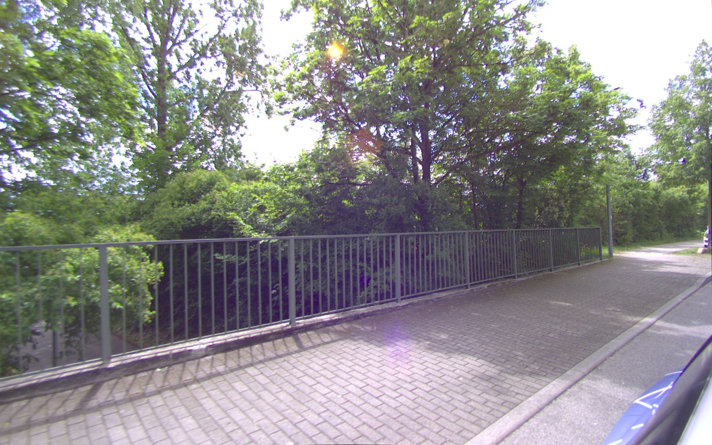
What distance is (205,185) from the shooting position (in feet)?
42.3

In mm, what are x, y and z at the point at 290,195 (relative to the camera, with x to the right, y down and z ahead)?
(-1807, -647, 11009)

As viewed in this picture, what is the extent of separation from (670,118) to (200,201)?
67.8ft

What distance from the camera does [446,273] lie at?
23.9 feet

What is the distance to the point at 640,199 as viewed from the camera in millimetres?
20891

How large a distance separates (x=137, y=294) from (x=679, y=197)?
33.1 m

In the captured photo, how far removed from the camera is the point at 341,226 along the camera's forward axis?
9.08 metres

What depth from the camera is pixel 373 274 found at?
8074 millimetres

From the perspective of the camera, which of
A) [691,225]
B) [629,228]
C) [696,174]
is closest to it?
[696,174]

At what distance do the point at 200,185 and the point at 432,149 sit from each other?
344 inches

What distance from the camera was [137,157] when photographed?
48.9 feet

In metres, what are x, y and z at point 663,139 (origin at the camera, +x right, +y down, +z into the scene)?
(14.29, -3.44, 16.83)

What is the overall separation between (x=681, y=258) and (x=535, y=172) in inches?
277

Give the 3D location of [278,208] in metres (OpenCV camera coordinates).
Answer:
(-2.23, -0.29, 11.31)

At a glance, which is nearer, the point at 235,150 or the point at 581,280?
the point at 581,280

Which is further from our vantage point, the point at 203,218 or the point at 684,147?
the point at 684,147

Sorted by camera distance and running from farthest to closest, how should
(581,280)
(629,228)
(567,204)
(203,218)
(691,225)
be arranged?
(691,225) → (629,228) → (567,204) → (203,218) → (581,280)

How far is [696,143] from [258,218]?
17.6 m

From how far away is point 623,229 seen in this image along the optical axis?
67.8 ft

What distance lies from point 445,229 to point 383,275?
223 centimetres

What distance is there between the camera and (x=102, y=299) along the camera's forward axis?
58.0 feet

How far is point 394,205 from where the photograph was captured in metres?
7.37

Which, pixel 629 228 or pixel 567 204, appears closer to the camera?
pixel 567 204
